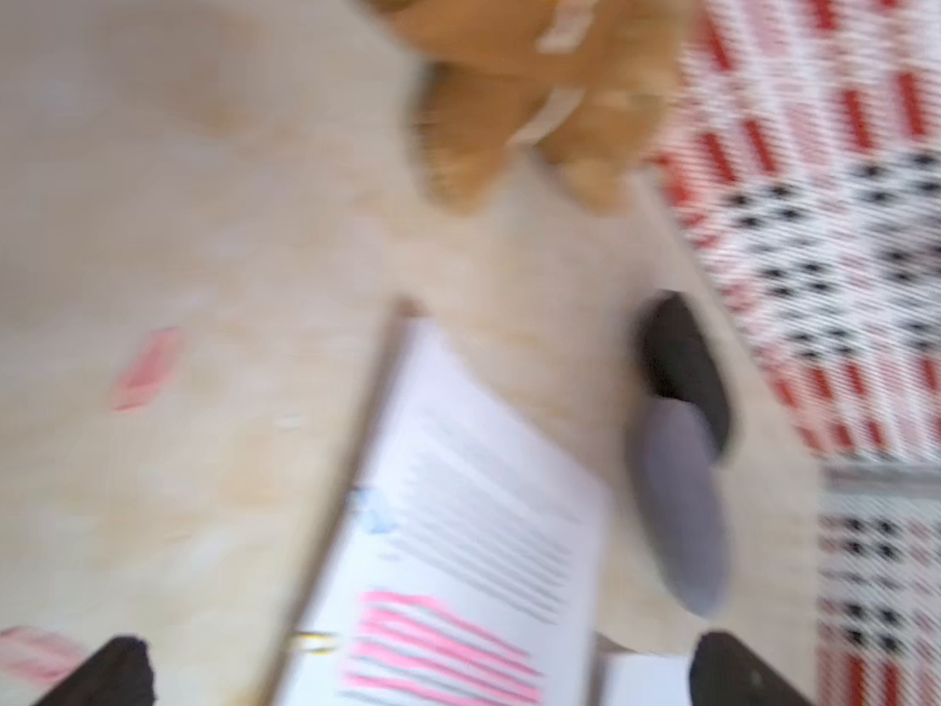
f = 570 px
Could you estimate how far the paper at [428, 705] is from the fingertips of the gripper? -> 19.6 centimeters.
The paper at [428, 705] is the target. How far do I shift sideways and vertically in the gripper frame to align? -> 0.5 centimeters right / 16.9 centimeters down.
